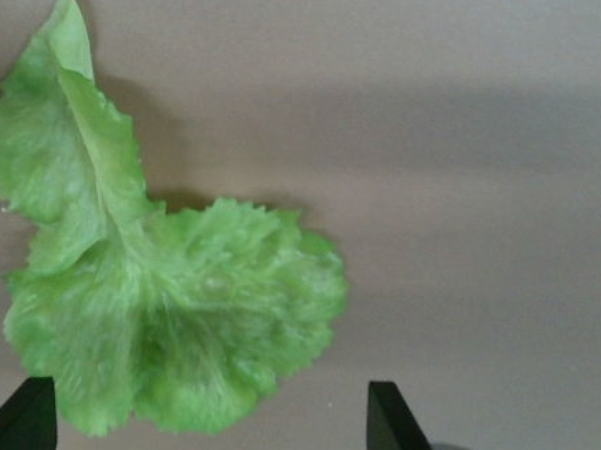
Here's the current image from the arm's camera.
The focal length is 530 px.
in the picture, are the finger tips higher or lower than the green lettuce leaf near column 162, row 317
Lower
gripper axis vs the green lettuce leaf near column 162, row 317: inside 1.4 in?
Yes
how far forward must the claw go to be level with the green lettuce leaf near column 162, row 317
37 mm
